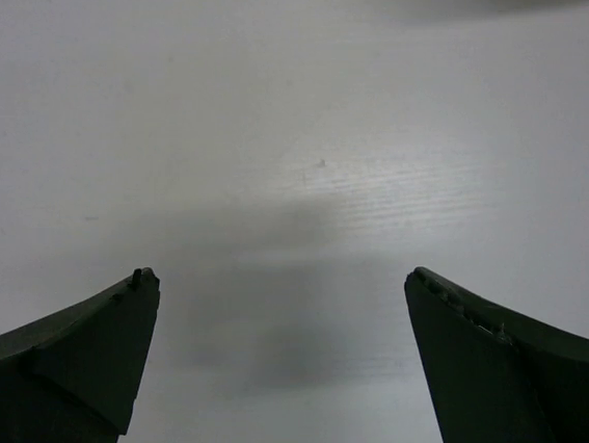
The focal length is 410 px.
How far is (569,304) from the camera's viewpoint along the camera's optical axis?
0.842 ft

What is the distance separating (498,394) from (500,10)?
255mm

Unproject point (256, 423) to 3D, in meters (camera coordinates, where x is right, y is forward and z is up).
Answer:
(-0.026, 0.264, -0.132)

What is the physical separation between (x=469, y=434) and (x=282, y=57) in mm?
227

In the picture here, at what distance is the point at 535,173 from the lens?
0.26m

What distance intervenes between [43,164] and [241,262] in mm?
147

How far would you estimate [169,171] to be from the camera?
0.845 ft

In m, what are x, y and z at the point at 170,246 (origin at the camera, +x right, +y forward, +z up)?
(-0.080, 0.259, -0.016)

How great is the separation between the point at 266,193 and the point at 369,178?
66 mm

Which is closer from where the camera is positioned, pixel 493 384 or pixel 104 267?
pixel 493 384

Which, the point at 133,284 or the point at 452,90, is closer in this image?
the point at 133,284

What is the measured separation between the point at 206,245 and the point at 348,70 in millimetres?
144

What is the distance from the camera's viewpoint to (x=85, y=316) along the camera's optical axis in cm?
9.5

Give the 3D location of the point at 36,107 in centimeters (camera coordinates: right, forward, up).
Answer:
(-17.2, 26.0, 7.6)

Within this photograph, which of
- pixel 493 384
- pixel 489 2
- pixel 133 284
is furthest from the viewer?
pixel 489 2

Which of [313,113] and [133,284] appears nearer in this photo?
[133,284]

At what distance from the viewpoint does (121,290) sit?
116 mm

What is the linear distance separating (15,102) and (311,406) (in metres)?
0.28

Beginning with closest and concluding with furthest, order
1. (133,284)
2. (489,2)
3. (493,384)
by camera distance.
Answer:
(493,384), (133,284), (489,2)

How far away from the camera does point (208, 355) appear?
0.26m

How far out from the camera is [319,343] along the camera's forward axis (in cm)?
26.0

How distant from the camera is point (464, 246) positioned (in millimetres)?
256

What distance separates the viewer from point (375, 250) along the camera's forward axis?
0.26 meters
